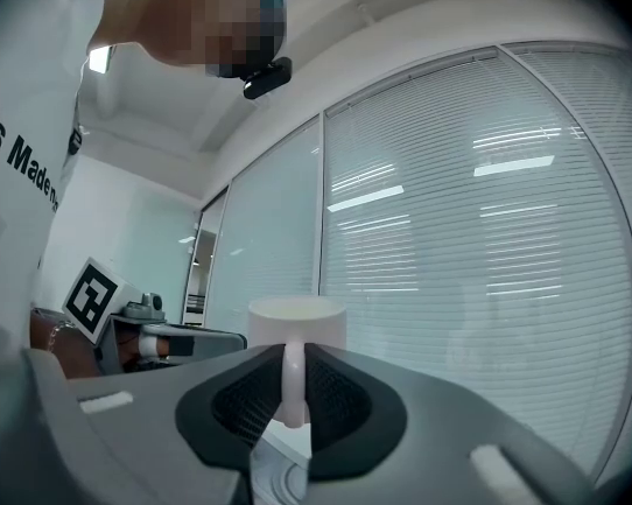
whats closer to the camera the spot at (281, 272) or the spot at (189, 216)
Answer: the spot at (281, 272)
What's the distance to the spot at (399, 223) from the camera position? No need to be exact.
Answer: 0.6 metres
In this picture, how far from the camera is the spot at (192, 130)? No need to be exact.
Answer: 2.3 metres
In the actual world, the spot at (281, 272) is how far from the spot at (189, 216)? No need to be exact.
Answer: 2.4 metres
Estimate the camera's range to the spot at (211, 111). No need to be exact.
Answer: 2.0 metres
How far away does the spot at (197, 290) sit from the point where this was shot? No need to be exact.
Answer: 2.2 metres
The spot at (198, 110) — depth? No need to be exact.
Answer: 2.0 metres
